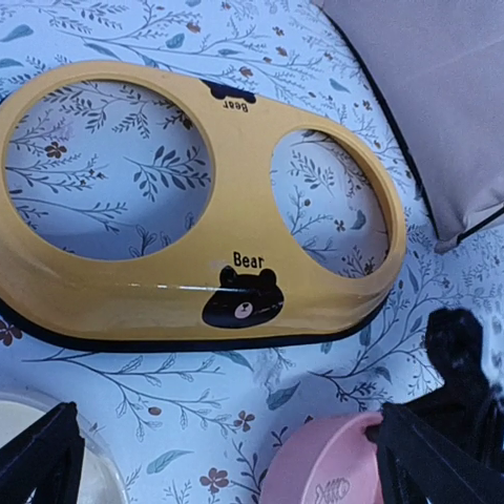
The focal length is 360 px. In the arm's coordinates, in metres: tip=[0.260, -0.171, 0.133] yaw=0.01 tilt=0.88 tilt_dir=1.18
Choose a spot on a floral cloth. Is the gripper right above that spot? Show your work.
Floral cloth: pixel (193, 425)
Going straight down, the gripper lands at: (142, 395)
Gap right in the picture ≈ 0.033 m
Gap up in the picture ≈ -0.020 m
Picture right, in the arm's axes = (cos(yaw), sin(yaw)) = (cos(0.01), sin(0.01)) = (1.000, 0.010)
Picture up, in the arm's axes = (-sin(yaw), cos(yaw)) = (-0.010, 1.000)
Move = gap right × picture right + gap up × picture up = 0.033 × (1.000, 0.010) + (-0.020) × (-0.010, 1.000) = (0.033, -0.020) m
Goal = tip + move = (0.260, -0.171) + (0.033, -0.020) = (0.293, -0.191) m
Length of the move = √(0.033² + (-0.020)²) = 0.039 m
Lined up (within 0.02 m)? 0.039 ≥ 0.02, so no
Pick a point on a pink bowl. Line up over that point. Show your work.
Pink bowl: pixel (321, 445)
Going straight down, the gripper lands at: (142, 395)
Gap right in the picture ≈ 0.093 m
Gap up in the picture ≈ -0.031 m
Picture right, in the arm's axes = (cos(yaw), sin(yaw)) = (cos(0.01), sin(0.01)) = (1.000, 0.010)
Picture up, in the arm's axes = (-sin(yaw), cos(yaw)) = (-0.010, 1.000)
Move = gap right × picture right + gap up × picture up = 0.093 × (1.000, 0.010) + (-0.031) × (-0.010, 1.000) = (0.093, -0.030) m
Goal = tip + move = (0.260, -0.171) + (0.093, -0.030) = (0.353, -0.201) m
Length of the move = √(0.093² + (-0.030)²) = 0.098 m
Already lined up (within 0.02 m)? 0.098 ≥ 0.02, so no
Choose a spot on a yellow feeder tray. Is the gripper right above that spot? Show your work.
Yellow feeder tray: pixel (235, 286)
Going straight down, the gripper lands at: (142, 395)
Gap right in the picture ≈ 0.042 m
Gap up in the picture ≈ 0.065 m
Picture right, in the arm's axes = (cos(yaw), sin(yaw)) = (cos(0.01), sin(0.01)) = (1.000, 0.010)
Picture up, in the arm's axes = (-sin(yaw), cos(yaw)) = (-0.010, 1.000)
Move = gap right × picture right + gap up × picture up = 0.042 × (1.000, 0.010) + 0.065 × (-0.010, 1.000) = (0.041, 0.065) m
Goal = tip + move = (0.260, -0.171) + (0.041, 0.065) = (0.301, -0.106) m
Length of the move = √(0.041² + 0.065²) = 0.077 m
Lined up (within 0.02 m)? 0.077 ≥ 0.02, so no
